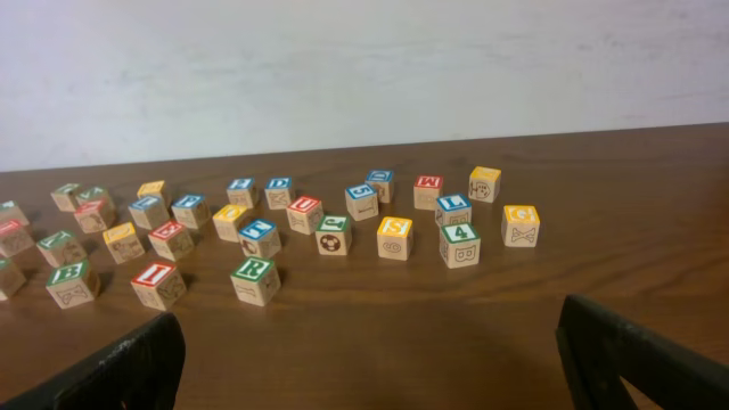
6.4 cm wide hole, the cube located at [157, 284] pass or not
yes
Could a parallel gripper set to 9 cm close around the block located at [256, 283]?
yes
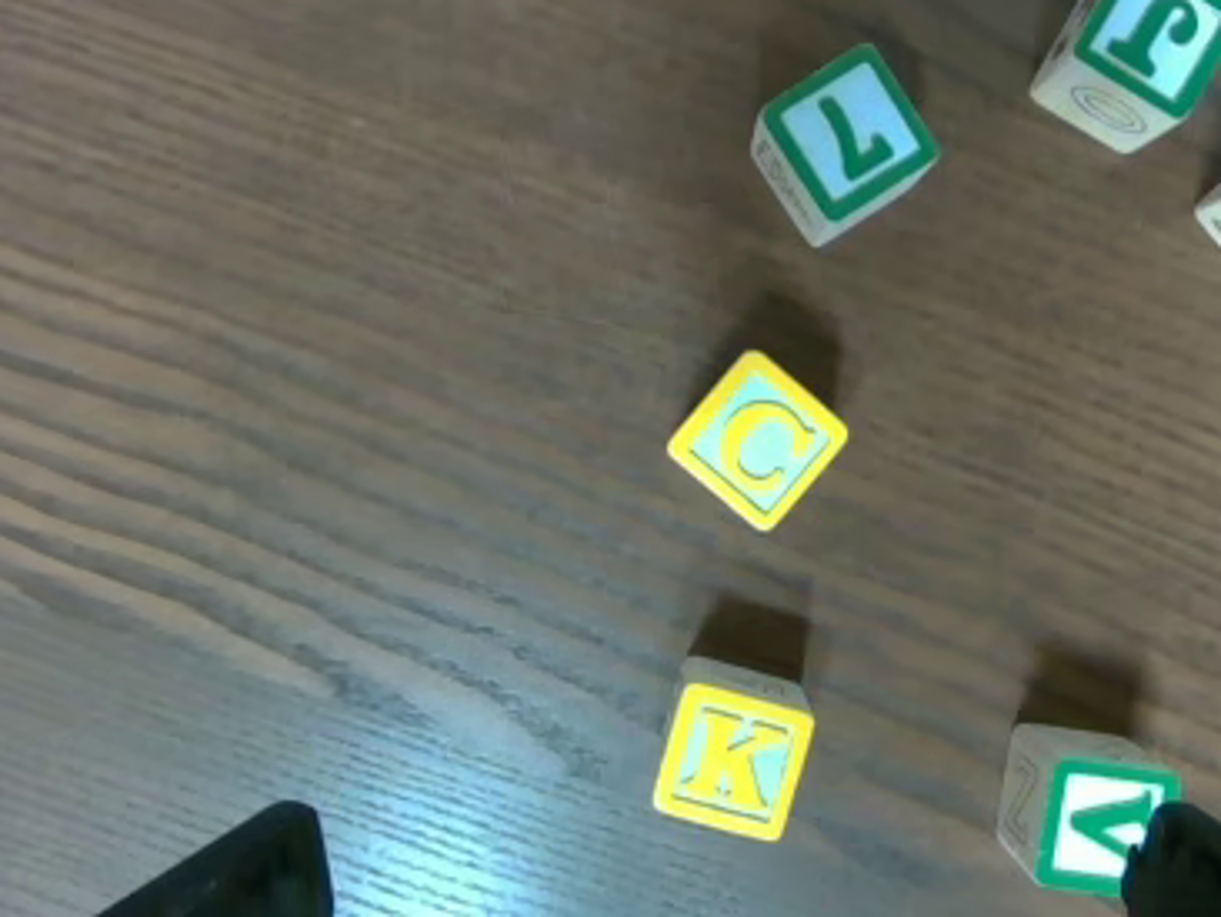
1 cm wide hole, the yellow cube located at [755, 445] pass or not
no
